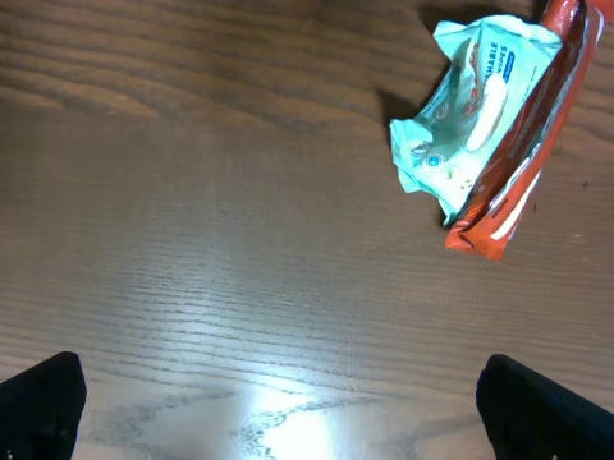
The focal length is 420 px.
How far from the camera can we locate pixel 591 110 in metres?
0.29

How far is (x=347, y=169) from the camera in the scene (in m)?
0.28

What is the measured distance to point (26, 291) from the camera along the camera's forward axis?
26.3 centimetres

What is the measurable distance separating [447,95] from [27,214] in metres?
0.28

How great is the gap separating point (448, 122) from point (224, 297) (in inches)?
7.01

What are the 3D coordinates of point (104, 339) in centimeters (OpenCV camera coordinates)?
(-13.8, 7.5, 27.3)

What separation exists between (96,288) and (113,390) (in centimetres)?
7.3

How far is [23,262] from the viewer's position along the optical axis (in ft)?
0.85

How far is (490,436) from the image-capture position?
0.09 metres

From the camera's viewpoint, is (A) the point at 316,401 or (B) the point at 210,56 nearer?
(B) the point at 210,56

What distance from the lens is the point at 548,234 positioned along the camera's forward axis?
0.30 metres

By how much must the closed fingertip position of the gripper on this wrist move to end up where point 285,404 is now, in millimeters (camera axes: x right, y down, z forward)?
(-8, 90, 198)

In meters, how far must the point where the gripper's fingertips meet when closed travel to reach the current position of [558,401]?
0.06

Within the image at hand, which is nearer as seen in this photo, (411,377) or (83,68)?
(83,68)

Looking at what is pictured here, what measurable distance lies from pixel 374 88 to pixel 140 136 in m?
0.15

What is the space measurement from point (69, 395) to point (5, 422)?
0.076 ft

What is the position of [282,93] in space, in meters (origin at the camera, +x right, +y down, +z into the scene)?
(-0.017, -0.087, 0.266)

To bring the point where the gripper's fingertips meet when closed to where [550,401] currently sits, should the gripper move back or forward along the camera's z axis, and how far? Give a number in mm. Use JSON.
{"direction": "back", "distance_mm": 20}

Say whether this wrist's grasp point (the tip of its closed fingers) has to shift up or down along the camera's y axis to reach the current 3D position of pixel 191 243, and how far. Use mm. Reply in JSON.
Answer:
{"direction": "up", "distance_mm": 25}

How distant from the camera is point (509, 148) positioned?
264mm

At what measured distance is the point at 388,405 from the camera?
30.1cm

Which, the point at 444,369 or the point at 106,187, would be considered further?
the point at 444,369

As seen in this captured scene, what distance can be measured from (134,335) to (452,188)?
0.742 feet

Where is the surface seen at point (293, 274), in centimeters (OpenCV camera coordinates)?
(-1.0, 3.0, 28.1)

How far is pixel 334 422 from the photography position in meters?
0.30
